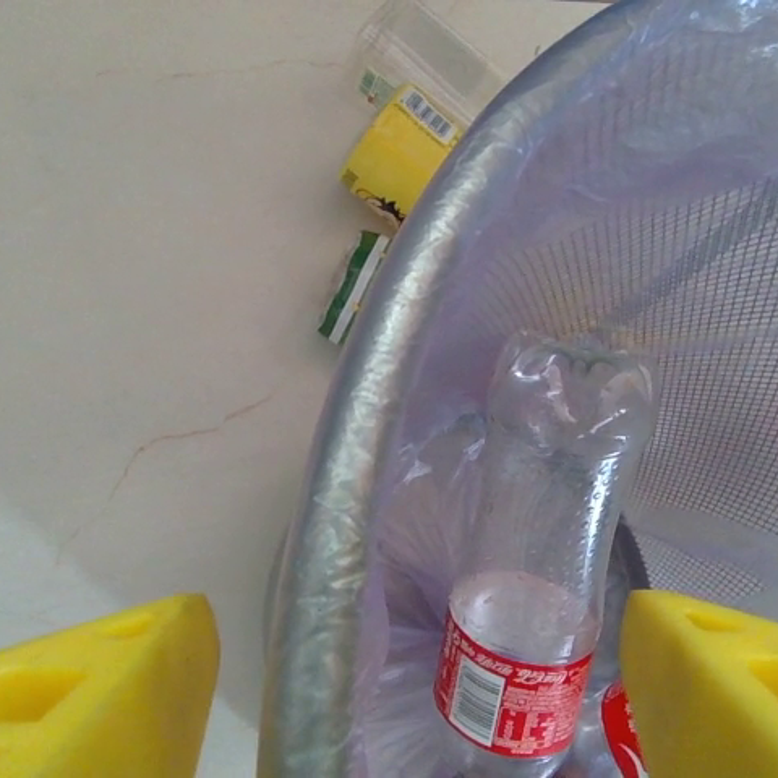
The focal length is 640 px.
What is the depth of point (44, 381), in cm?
31.3
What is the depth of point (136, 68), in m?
0.377
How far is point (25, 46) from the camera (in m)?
0.359
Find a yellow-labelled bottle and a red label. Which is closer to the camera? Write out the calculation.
Yellow-labelled bottle: pixel (399, 154), depth ≈ 33.1 cm
Red label: pixel (517, 694), depth ≈ 23.8 cm
Comparison: 23.8 < 33.1
Answer: red label
